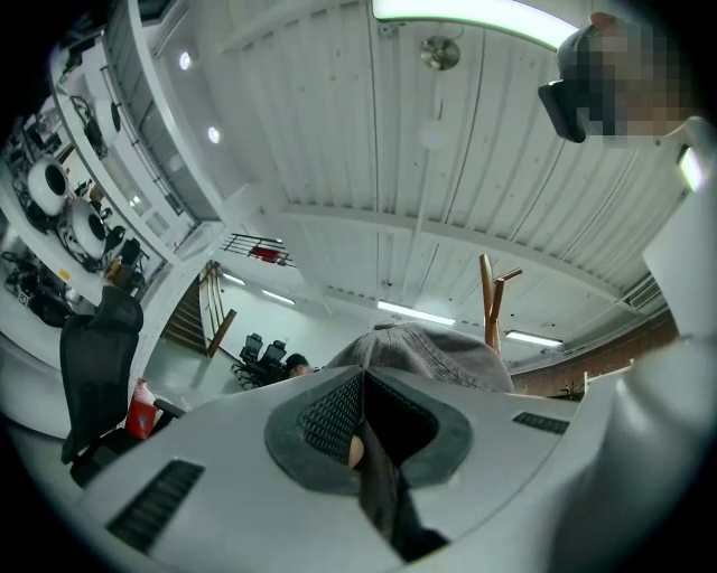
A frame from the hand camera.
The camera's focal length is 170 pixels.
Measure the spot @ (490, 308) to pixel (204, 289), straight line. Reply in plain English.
The distance of the spot @ (490, 308) from pixel (204, 289) is about 19 feet.

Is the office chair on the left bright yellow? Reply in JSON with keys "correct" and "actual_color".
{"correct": false, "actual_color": "black"}

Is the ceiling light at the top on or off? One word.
On

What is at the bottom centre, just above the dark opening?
It is a grey fabric cap.

